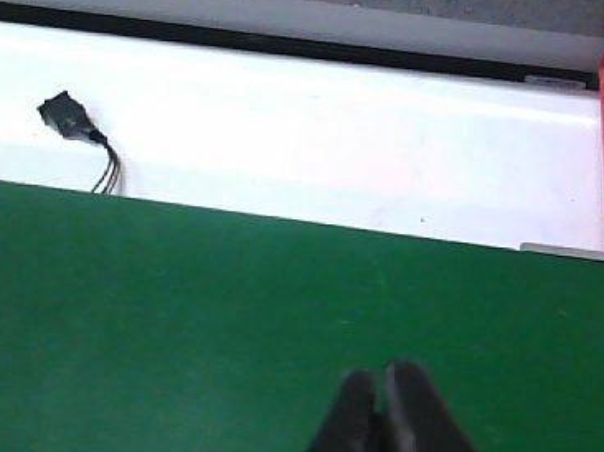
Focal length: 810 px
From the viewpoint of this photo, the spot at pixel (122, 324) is 35.1 cm away.
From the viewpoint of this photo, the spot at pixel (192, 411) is 32.7 cm away.
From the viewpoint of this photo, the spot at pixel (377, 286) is 35.0 cm away.
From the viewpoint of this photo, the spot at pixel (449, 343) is 33.3 cm away.
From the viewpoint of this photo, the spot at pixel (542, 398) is 31.7 cm away.
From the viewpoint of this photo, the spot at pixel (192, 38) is 54.3 cm away.
